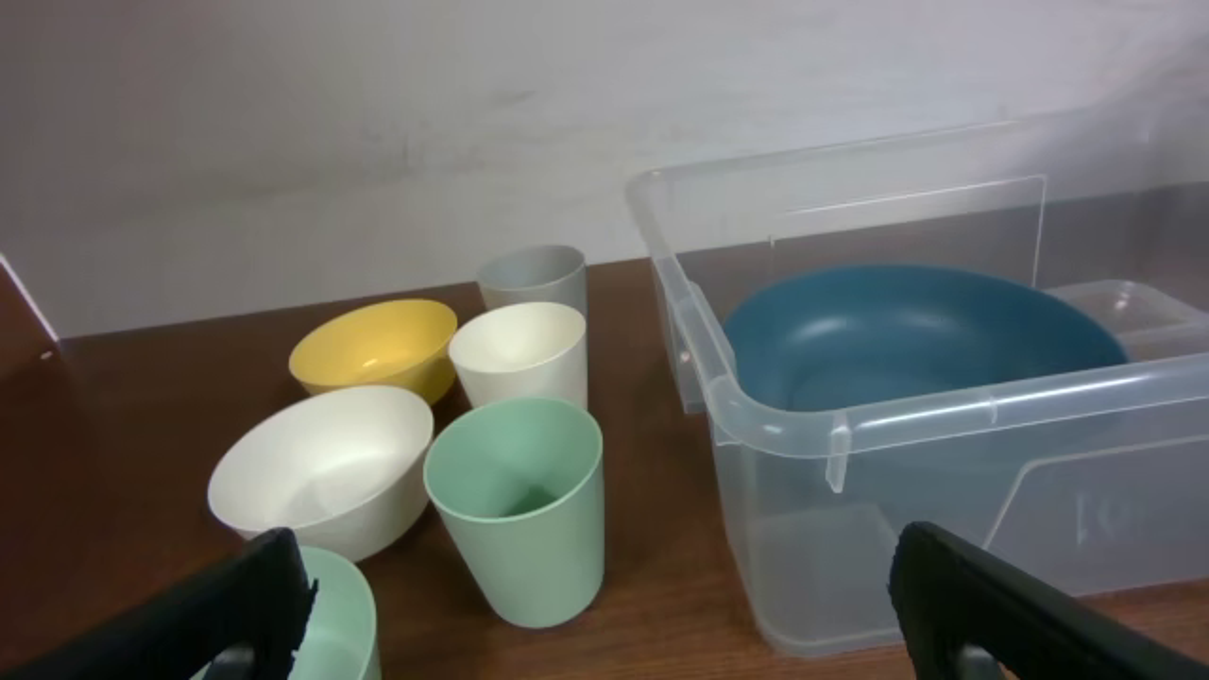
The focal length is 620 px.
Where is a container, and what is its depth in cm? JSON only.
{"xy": [1051, 463], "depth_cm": 18.9}
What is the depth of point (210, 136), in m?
0.538
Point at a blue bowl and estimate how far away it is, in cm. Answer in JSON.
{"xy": [854, 337], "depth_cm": 41.2}
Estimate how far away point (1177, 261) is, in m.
0.412
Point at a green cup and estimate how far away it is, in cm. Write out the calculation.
Position in the image: (514, 482)
Opposite edges: (511, 401), (517, 624)
Apparent span = sqrt((517 - 511)^2 + (624 - 401)^2) = 223 px
True span: about 9.7 cm
Distance = focal length * true span / apparent span = 620 * 9.7 / 223 = 27.0 cm
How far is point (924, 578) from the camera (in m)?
0.087
